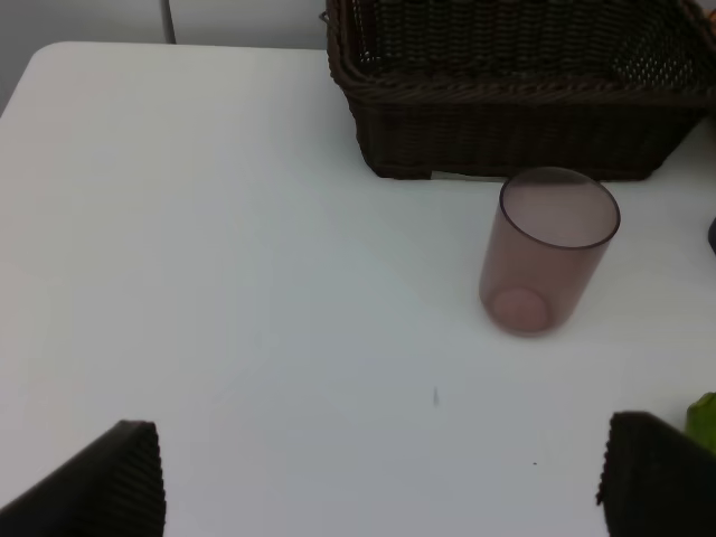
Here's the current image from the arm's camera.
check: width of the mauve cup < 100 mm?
yes

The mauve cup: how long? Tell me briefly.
106 mm.

